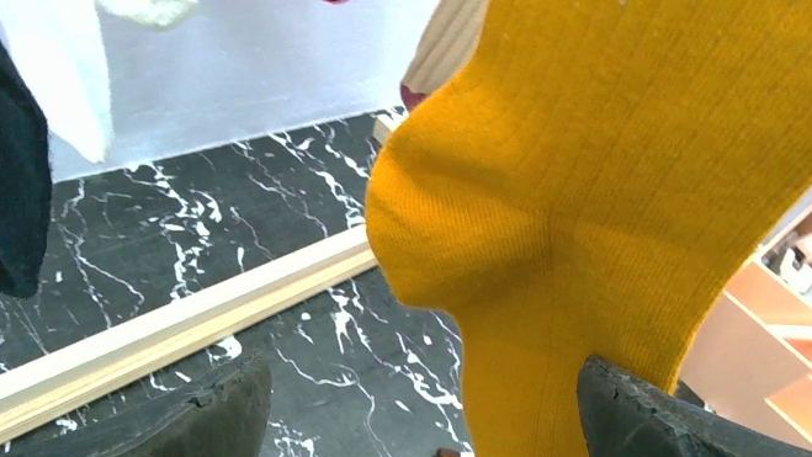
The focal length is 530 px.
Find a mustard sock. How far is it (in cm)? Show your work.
Pixel: (588, 177)
Edges: (450, 82), (738, 267)
Apparent size = sqrt((738 - 450)^2 + (267 - 82)^2) = 342 px
True size: about 7.0 cm
Depth = focal length * true size / apparent size = 530 * 7.0 / 342 = 10.8 cm
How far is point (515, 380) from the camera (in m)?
0.153
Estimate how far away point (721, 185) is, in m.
0.093
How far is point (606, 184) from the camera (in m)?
0.106
